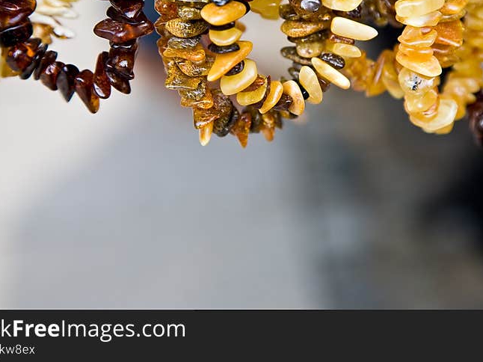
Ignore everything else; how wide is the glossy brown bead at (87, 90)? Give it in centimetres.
0.4 centimetres.
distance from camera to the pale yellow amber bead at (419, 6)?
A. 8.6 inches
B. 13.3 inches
A
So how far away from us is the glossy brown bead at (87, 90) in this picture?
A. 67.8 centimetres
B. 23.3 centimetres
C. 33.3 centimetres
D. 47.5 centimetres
B
